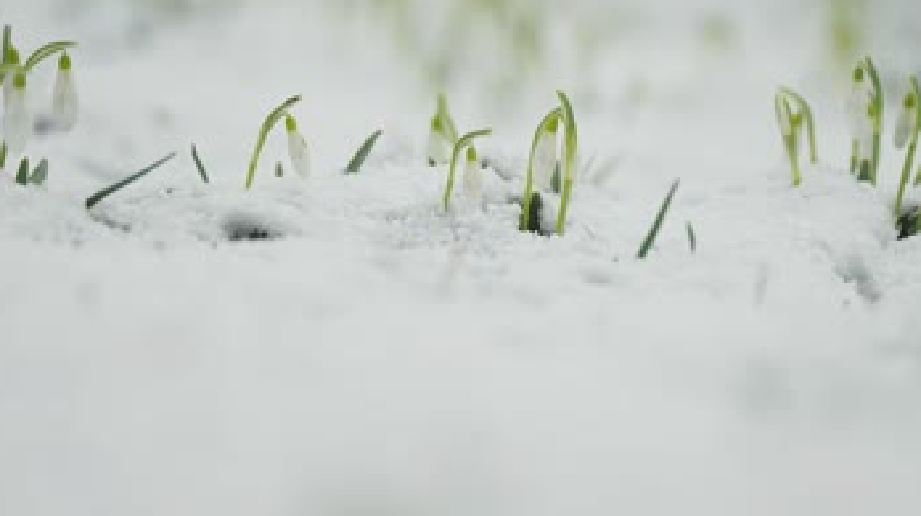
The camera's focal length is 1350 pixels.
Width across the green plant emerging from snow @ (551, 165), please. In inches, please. 0.9
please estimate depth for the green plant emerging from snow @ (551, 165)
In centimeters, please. 64.3
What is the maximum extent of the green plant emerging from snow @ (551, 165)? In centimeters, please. 6.6
